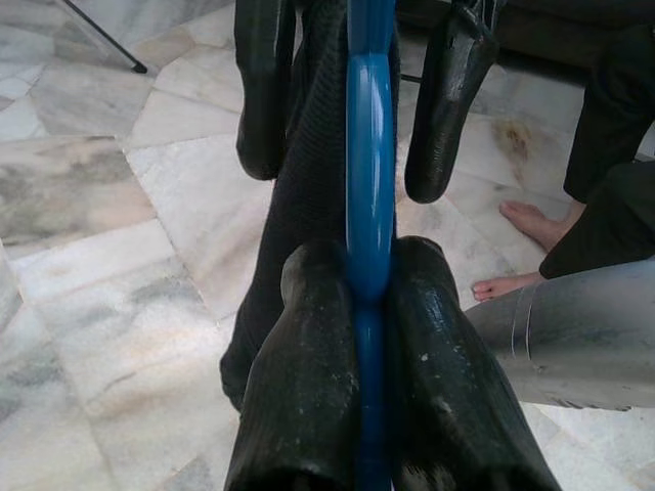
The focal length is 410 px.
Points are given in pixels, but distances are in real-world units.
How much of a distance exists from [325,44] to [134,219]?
93.0 centimetres

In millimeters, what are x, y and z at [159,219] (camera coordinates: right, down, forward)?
(-382, -67, 933)

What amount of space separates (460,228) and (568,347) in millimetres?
775

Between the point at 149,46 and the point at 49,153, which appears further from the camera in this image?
the point at 149,46

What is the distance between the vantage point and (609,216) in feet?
1.879

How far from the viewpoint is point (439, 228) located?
101.4 centimetres

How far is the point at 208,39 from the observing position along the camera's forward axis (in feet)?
4.110

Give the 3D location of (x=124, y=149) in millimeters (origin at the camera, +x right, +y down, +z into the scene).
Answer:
(-505, -248, 1019)

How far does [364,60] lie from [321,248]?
0.038 m

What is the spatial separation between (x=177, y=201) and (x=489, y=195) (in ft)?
2.605

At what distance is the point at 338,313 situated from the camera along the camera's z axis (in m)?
0.067

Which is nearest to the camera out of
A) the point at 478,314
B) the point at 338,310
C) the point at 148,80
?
the point at 338,310

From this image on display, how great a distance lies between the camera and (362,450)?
69 millimetres

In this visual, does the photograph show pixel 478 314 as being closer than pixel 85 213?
Yes

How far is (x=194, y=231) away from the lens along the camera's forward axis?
0.929m

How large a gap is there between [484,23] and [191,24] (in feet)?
4.640

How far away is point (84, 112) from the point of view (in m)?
1.064

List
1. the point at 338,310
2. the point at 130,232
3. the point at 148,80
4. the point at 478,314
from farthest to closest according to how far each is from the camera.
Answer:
1. the point at 148,80
2. the point at 130,232
3. the point at 478,314
4. the point at 338,310

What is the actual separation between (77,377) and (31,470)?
5.93 inches

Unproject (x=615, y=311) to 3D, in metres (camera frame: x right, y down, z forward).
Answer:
(0.181, 0.039, 0.254)

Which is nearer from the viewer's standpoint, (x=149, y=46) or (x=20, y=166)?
(x=20, y=166)

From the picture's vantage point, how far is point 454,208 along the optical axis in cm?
105.2

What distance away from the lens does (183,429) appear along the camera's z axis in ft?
2.400
